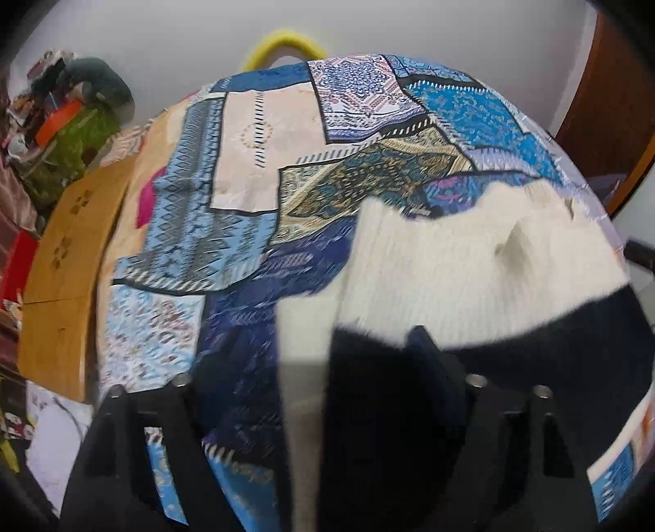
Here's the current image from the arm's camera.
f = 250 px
<question>Depth check: which is nearer the camera, pixel <147, 108> or pixel <241, 132>?</question>
<answer>pixel <241, 132></answer>
<question>What's the depth of pixel <340, 114> in this frame? Answer in m. Digits only.</question>
<answer>0.356</answer>
<question>distance camera pixel <460, 304>
Answer in m. Digits only.</question>
<answer>0.123</answer>
<question>Estimate depth: pixel <360, 334>. Answer in m. Digits only.</question>
<answer>0.110</answer>
<question>Based on this photo, what's the distance between pixel <306, 242> and pixel <460, 304>? Answer in m. Digits only.</question>
<answer>0.121</answer>
<question>From the camera, how far is pixel <212, 337>? Answer in m. Digits only.</question>
<answer>0.179</answer>
